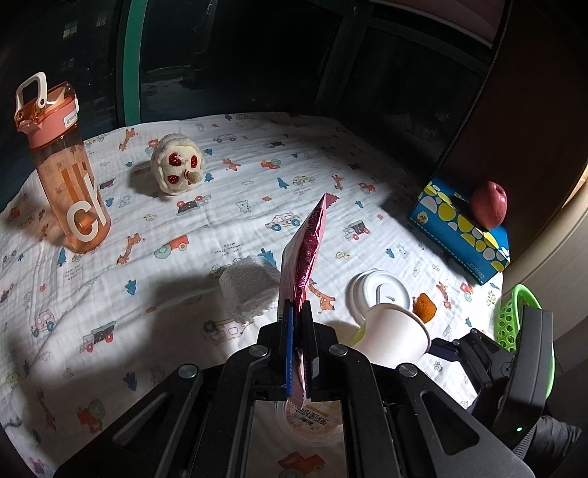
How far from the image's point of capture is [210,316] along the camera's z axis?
212mm

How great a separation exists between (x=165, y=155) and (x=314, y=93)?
0.59 metres

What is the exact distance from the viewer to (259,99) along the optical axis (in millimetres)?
514

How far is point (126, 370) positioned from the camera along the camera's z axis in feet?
0.49

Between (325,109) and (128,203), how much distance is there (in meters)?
0.69

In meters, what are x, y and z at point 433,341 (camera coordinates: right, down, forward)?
(0.141, 0.091, 0.183)

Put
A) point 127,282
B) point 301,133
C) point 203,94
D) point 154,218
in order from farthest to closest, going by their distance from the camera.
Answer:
point 301,133
point 203,94
point 154,218
point 127,282

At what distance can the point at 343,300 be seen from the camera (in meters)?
0.26

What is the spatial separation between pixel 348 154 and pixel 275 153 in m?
0.20

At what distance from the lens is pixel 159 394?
5.1 cm

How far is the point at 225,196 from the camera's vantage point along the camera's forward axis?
32.7cm

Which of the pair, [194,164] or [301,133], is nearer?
[194,164]

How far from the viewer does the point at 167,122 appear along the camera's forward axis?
367mm

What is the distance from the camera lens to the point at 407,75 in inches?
18.01

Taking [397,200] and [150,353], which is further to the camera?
[397,200]

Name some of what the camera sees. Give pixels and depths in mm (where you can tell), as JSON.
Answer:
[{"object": "blue box", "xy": [459, 228], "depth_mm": 322}, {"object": "crumpled tissue", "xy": [250, 290], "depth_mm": 169}, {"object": "pink snack wrapper", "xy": [308, 242], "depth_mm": 121}, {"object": "plush toy", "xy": [178, 169], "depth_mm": 265}, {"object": "bottle", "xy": [70, 176]}, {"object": "apple", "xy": [488, 204]}]

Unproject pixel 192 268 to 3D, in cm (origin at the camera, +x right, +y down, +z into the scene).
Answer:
(-11.5, 2.0, 23.9)

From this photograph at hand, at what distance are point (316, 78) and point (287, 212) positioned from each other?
1.828 ft
